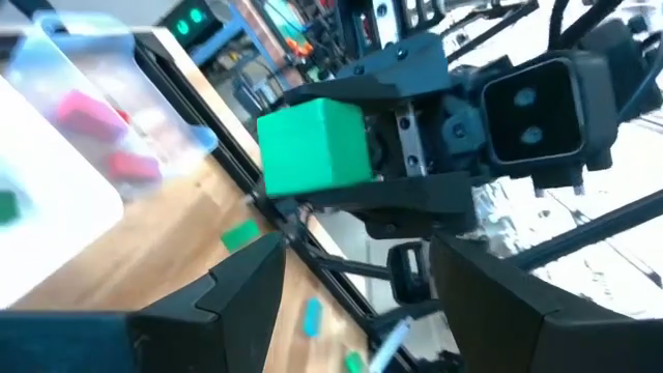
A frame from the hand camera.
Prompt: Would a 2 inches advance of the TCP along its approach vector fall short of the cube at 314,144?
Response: no

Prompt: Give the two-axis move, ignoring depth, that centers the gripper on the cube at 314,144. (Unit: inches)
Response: 0.7 inches to the left, 1.1 inches up

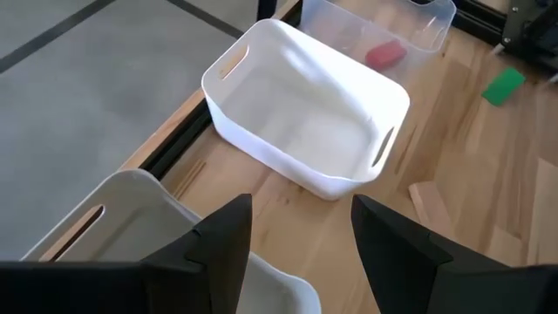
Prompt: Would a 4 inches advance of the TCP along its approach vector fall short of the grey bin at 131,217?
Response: yes

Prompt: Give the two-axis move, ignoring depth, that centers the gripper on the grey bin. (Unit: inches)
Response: 6.2 inches to the left, 3.6 inches down

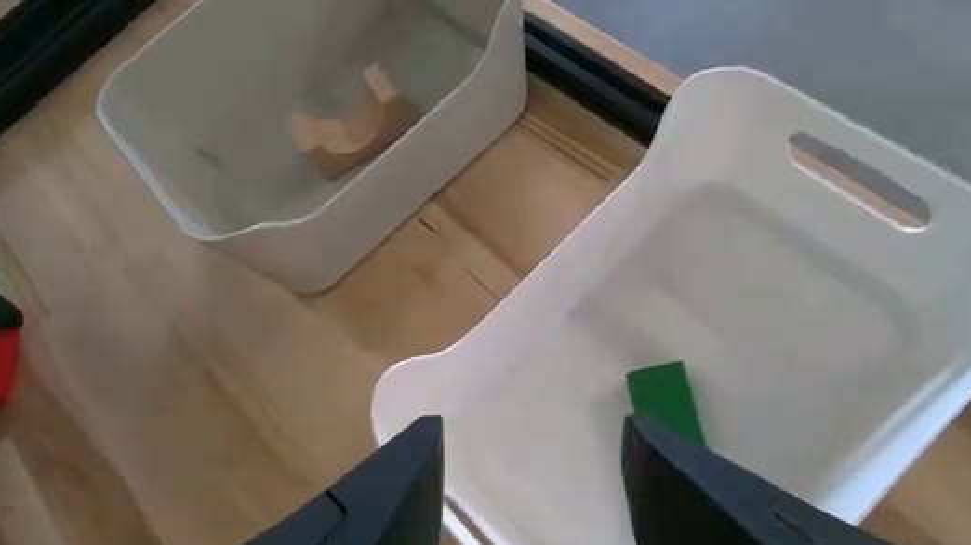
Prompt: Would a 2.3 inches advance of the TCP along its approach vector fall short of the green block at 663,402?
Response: yes

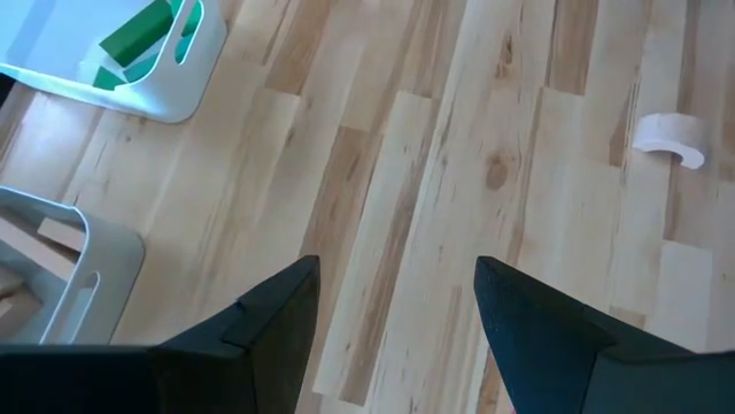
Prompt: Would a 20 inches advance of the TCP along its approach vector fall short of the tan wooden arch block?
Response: no

